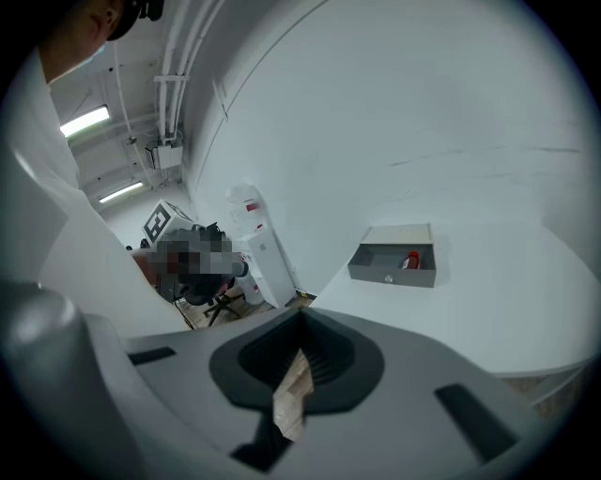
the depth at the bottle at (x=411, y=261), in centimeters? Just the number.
31.0
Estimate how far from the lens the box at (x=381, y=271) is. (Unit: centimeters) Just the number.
32.1
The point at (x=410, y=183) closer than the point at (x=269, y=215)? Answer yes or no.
Yes
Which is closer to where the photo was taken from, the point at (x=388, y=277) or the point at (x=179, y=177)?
point at (x=388, y=277)
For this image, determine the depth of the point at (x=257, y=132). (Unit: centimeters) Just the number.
87.9
